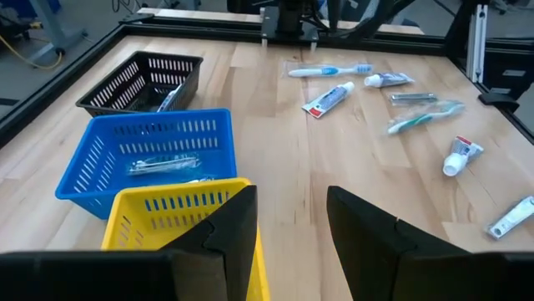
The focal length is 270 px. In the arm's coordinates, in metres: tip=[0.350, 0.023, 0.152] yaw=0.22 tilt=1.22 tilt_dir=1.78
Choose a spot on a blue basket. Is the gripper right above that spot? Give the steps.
Blue basket: at (127, 138)
Spot straight below the gripper: below the image
Gap right in the image ≈ -0.174 m
Gap up in the image ≈ 0.181 m
Image right, in the arm's axes = (cos(yaw), sin(yaw)) = (cos(0.22), sin(0.22)) = (0.976, 0.218)
Image up, in the arm's axes = (-sin(yaw), cos(yaw)) = (-0.218, 0.976)
Move = gap right * image right + gap up * image up = -0.174 * (0.976, 0.218) + 0.181 * (-0.218, 0.976) = (-0.209, 0.139) m
New position = tip + move = (0.350, 0.023) + (-0.209, 0.139) = (0.141, 0.162) m
Length of the move = sqrt((-0.209)^2 + 0.139^2) = 0.251 m
Lined up (within 0.02 m)? 0.251 >= 0.02, so no
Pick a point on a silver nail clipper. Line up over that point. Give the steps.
Silver nail clipper: at (514, 214)
Spot straight below the gripper: below the image
Gap right in the image ≈ 0.262 m
Gap up in the image ≈ 0.110 m
Image right, in the arm's axes = (cos(yaw), sin(yaw)) = (cos(0.22), sin(0.22)) = (0.976, 0.218)
Image up, in the arm's axes = (-sin(yaw), cos(yaw)) = (-0.218, 0.976)
Move = gap right * image right + gap up * image up = 0.262 * (0.976, 0.218) + 0.110 * (-0.218, 0.976) = (0.232, 0.164) m
New position = tip + move = (0.350, 0.023) + (0.232, 0.164) = (0.582, 0.187) m
Length of the move = sqrt(0.232^2 + 0.164^2) = 0.284 m
Lined up to begin with (within 0.02 m)? 0.284 >= 0.02, so no
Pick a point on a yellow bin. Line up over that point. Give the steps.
Yellow bin: at (142, 229)
Spot straight below the gripper: below the image
Gap right in the image ≈ -0.122 m
Gap up in the image ≈ 0.072 m
Image right, in the arm's axes = (cos(yaw), sin(yaw)) = (cos(0.22), sin(0.22)) = (0.976, 0.218)
Image up, in the arm's axes = (-sin(yaw), cos(yaw)) = (-0.218, 0.976)
Move = gap right * image right + gap up * image up = -0.122 * (0.976, 0.218) + 0.072 * (-0.218, 0.976) = (-0.135, 0.044) m
New position = tip + move = (0.350, 0.023) + (-0.135, 0.044) = (0.215, 0.067) m
Length of the move = sqrt((-0.135)^2 + 0.044^2) = 0.142 m
Lined up to begin with (within 0.02 m)? 0.142 >= 0.02, so no
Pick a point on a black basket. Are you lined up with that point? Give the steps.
Black basket: at (132, 91)
Spot straight below the gripper: below the image
Gap right in the image ≈ -0.215 m
Gap up in the image ≈ 0.301 m
Image right, in the arm's axes = (cos(yaw), sin(yaw)) = (cos(0.22), sin(0.22)) = (0.976, 0.218)
Image up, in the arm's axes = (-sin(yaw), cos(yaw)) = (-0.218, 0.976)
Move = gap right * image right + gap up * image up = -0.215 * (0.976, 0.218) + 0.301 * (-0.218, 0.976) = (-0.275, 0.247) m
New position = tip + move = (0.350, 0.023) + (-0.275, 0.247) = (0.075, 0.270) m
Length of the move = sqrt((-0.275)^2 + 0.247^2) = 0.370 m
Lined up (within 0.02 m)? 0.370 >= 0.02, so no
